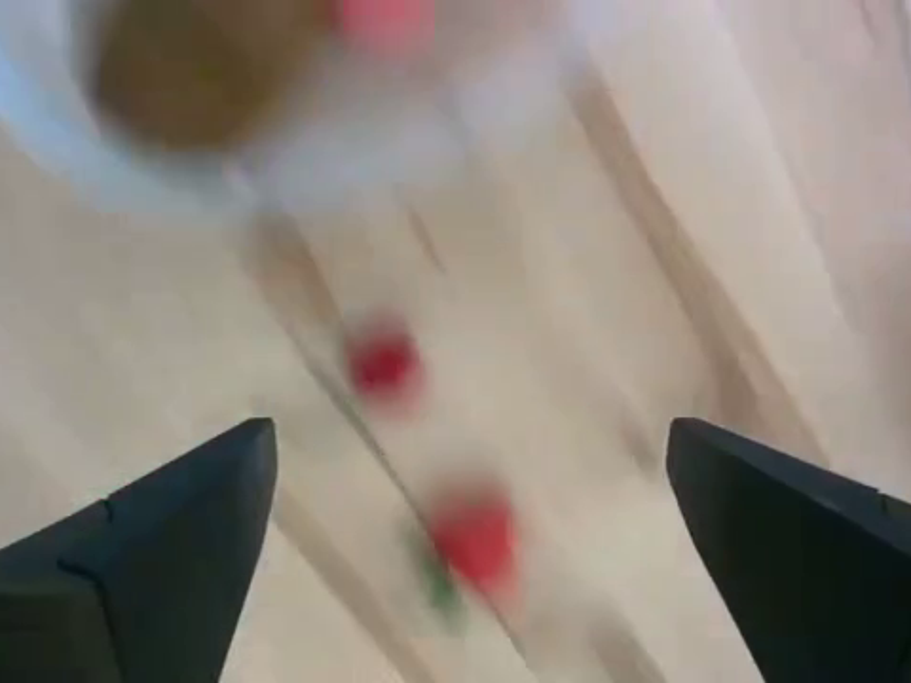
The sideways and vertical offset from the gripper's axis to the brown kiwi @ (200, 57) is 7.8 cm left and 7.0 cm up.
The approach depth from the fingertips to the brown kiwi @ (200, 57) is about 10.0 cm.
